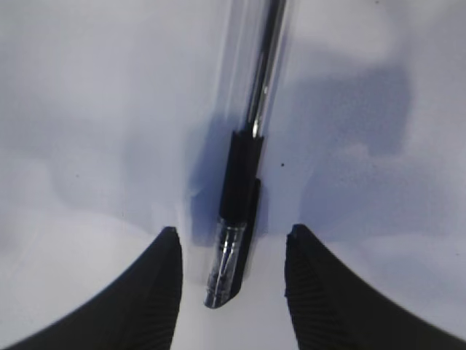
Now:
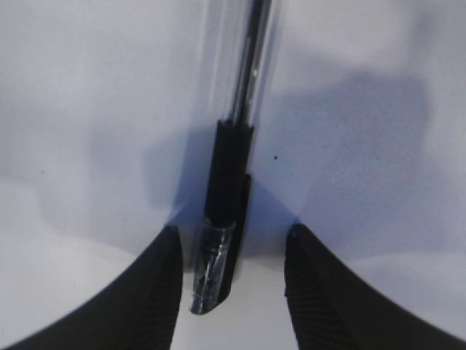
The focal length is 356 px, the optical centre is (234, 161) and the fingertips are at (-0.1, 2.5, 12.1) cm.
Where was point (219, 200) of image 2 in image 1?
[232, 201]
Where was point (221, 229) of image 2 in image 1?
[234, 228]
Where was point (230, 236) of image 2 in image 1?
[241, 235]
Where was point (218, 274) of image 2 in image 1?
[230, 270]
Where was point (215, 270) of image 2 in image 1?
[227, 266]
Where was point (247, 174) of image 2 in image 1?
[257, 179]
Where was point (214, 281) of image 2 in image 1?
[226, 277]
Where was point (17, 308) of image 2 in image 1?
[44, 295]
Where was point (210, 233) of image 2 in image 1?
[224, 232]
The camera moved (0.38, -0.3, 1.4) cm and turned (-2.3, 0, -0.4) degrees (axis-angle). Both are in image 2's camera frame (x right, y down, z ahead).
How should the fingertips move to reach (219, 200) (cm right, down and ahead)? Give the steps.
Same point in image 1: (232, 201)
Lens distortion: small
Corrected for the turn = (232, 201) rotated by (2.3, 0, 0.4) degrees = (232, 187)
Disparity in x = 232 − 219 = 13 px
Pixels from centre = 232 − 234 = -2 px
Depth = (focal length × move right − pixels from centre × move ahead) / disparity = (356 × 0.38 − (-2) × 1.4) / 13 = (135.28 − (-2.8)) / 13 = 138.08 / 13 = 10.6 cm
Right of the camera = (x − centre x) × depth / focal length = (219 − 234) × 10.6 / 356 = -0.4 cm
Down from the camera = (y − centre y) × depth / focal length = (200 − 161) × 10.6 / 356 = 1.2 cm
From the fingertips = (right, down, depth) − fingertips = (-0.4, 1.2, 10.6) − (-0.1, 2.5, 12.1) = (-0.3, -1.3, -1.5) cm
Between the fingers? no
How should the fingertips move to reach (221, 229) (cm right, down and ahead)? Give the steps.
Same point in image 1: (234, 228)
Lens distortion: small
Corrected for the turn = (234, 228) rotated by (2.3, 0, 0.4) degrees = (234, 213)
Disparity in y = 213 − 229 = -16 px
Pixels from centre = 213 − 161 = 52 px
Depth = (focal length × move down − pixels from centre × move ahead) / disparity = (356 × (-0.3) − 52 × 1.4) / (-16) = (-106.8 − 72.8) / (-16) = -179.6 / (-16) = 11.2 cm
Right of the camera = (x − centre x) × depth / focal length = (221 − 234) × 11.2 / 356 = -0.4 cm
Down from the camera = (y − centre y) × depth / focal length = (229 − 161) × 11.2 / 356 = 2.1 cm
From the fingertips = (right, down, depth) − fingertips = (-0.4, 2.1, 11.2) − (-0.1, 2.5, 12.1) = (-0.3, -0.4, -0.9) cm
Between the fingers? yes
